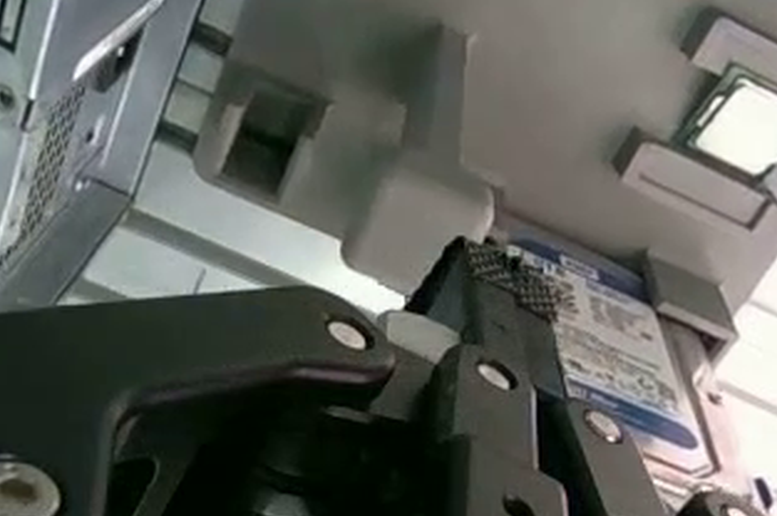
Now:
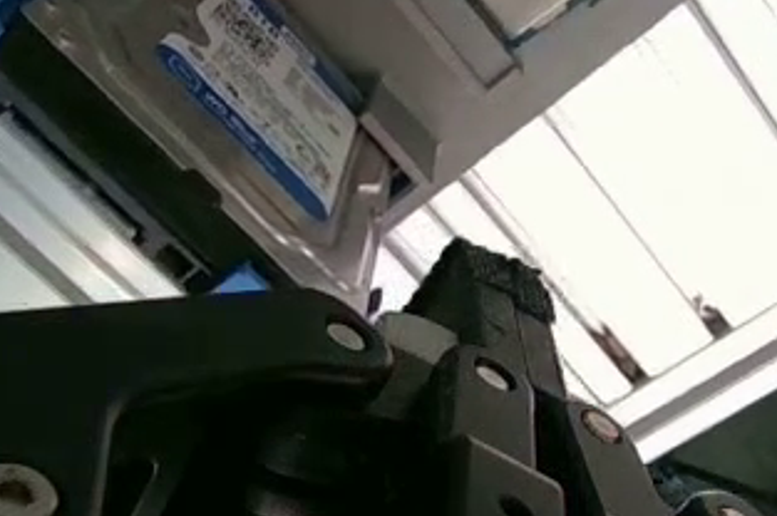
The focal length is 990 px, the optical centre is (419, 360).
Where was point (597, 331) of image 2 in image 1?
out of view
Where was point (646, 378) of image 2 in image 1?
out of view
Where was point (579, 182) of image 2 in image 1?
out of view
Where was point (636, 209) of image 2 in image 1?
out of view
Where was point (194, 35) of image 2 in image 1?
hidden
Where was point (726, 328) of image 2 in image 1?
out of view
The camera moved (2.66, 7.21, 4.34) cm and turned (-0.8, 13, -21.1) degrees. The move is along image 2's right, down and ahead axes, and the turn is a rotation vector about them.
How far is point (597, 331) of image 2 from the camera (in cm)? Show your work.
In image 1: out of view, so can't triangulate
Depth ≈ 41.0 cm
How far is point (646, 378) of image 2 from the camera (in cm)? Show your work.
In image 1: out of view, so can't triangulate
Depth ≈ 42.2 cm
